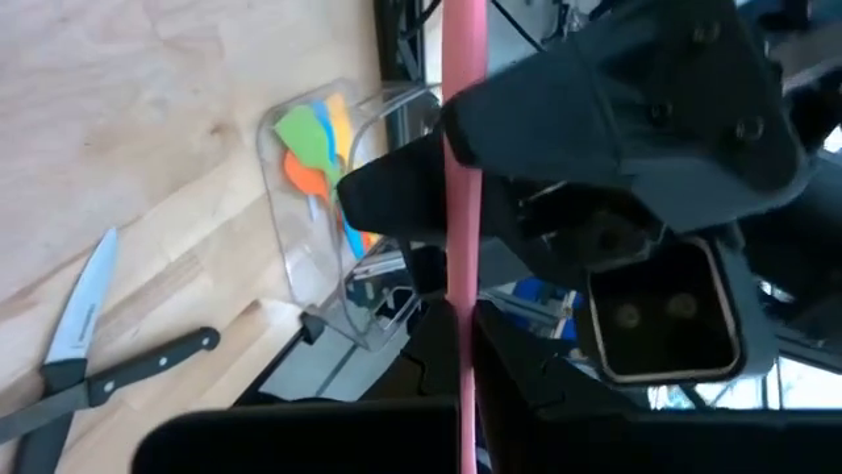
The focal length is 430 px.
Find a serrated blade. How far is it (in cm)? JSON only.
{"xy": [74, 331], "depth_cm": 26.8}
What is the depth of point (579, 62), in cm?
8.9
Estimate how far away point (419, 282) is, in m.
0.20
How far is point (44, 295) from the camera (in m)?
0.25
